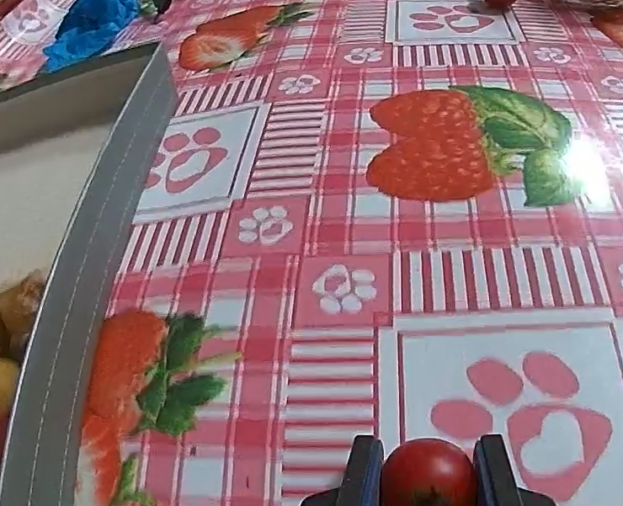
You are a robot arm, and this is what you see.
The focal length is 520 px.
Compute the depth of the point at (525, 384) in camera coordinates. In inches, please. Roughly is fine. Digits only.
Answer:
5
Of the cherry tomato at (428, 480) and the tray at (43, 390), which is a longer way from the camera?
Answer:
tray
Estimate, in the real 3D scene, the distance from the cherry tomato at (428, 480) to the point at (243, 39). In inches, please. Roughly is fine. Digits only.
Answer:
11
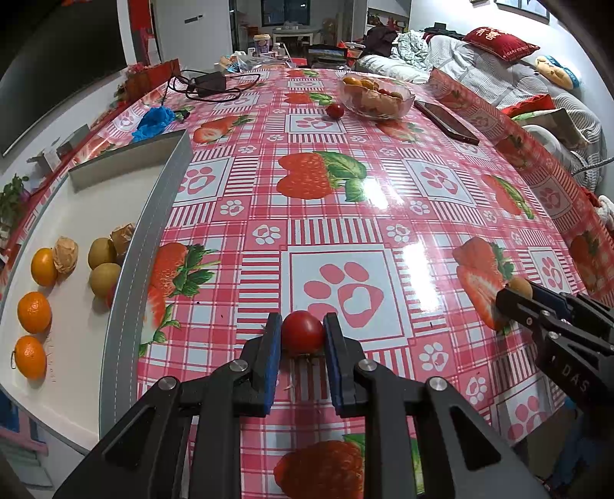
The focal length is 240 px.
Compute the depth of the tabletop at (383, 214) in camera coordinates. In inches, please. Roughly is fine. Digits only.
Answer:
7
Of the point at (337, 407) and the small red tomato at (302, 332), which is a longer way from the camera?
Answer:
small red tomato at (302, 332)
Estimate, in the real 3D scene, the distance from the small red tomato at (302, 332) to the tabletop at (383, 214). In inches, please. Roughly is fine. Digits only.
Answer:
5
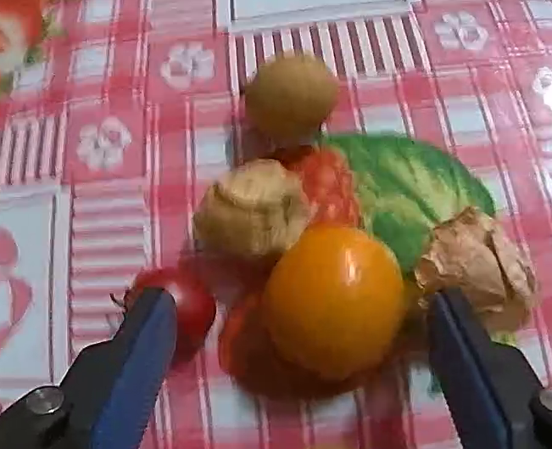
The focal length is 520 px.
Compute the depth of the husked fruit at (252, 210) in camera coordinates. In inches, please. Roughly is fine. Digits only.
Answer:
5
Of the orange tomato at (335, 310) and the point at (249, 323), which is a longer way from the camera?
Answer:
point at (249, 323)
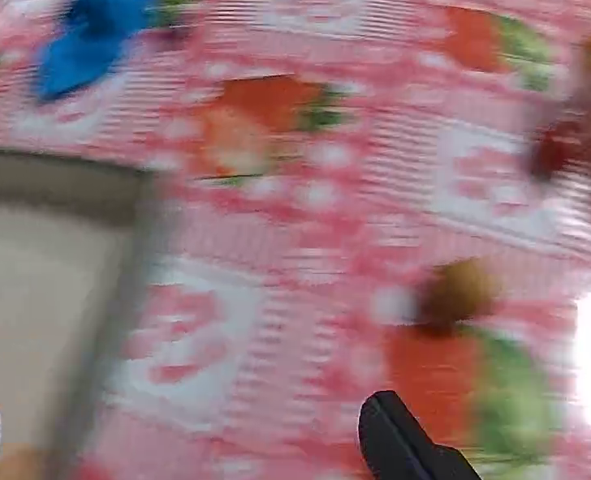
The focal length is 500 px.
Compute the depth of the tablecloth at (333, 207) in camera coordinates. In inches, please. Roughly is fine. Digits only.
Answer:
9
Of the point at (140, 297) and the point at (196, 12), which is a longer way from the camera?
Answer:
point at (196, 12)
